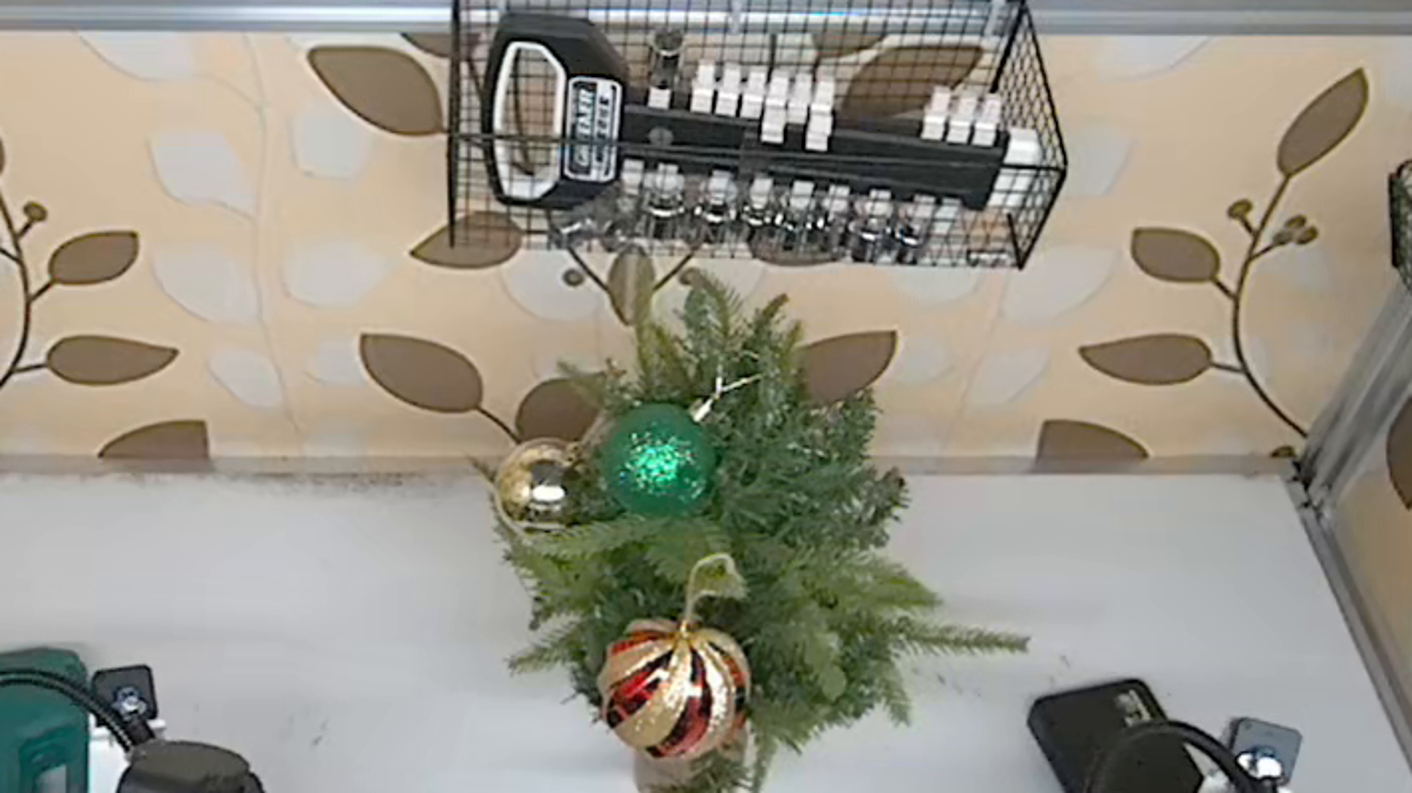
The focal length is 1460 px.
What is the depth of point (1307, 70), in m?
0.995
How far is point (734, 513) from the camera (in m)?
0.757
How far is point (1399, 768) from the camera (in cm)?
105.0
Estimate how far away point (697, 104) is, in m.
0.848
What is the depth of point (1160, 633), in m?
1.124
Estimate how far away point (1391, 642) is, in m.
1.179
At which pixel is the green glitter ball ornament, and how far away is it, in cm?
(661, 460), 71.8 cm
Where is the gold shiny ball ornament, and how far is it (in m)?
(539, 485), 0.799 m
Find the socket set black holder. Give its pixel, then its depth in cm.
(561, 124), 86.8 cm
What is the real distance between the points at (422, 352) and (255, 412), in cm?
15.9
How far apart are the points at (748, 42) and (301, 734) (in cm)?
56.4
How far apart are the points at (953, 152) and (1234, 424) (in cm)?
54.3
